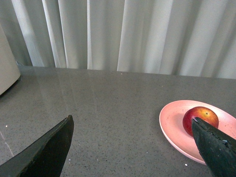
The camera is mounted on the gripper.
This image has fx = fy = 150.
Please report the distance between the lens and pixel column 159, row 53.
Approximately 66.3cm.
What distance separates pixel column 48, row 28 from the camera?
Approximately 68.6cm.
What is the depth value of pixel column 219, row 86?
Approximately 62.2cm.
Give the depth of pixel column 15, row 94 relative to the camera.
Approximately 56.9cm.
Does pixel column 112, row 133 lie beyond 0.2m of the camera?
Yes.
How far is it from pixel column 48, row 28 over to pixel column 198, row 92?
Approximately 71.7cm.
